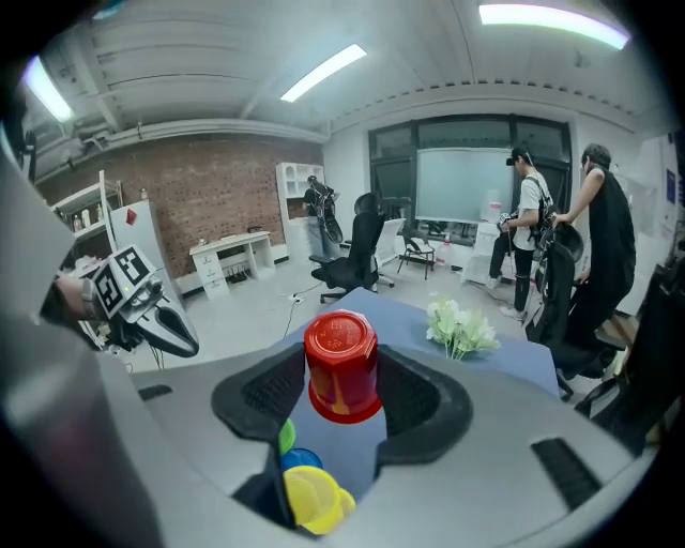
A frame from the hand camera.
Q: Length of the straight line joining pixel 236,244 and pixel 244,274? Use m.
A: They're about 0.705 meters apart.
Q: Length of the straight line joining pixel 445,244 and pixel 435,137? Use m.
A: They're about 1.897 meters apart.
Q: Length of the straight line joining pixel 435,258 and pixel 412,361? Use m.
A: They're about 2.767 meters apart.
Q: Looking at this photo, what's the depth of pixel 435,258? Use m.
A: It's about 2.410 meters away.
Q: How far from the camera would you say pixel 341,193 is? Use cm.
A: The camera is 339.6 centimeters from pixel 341,193.
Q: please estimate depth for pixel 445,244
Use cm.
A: Roughly 234.1 centimeters from the viewpoint.
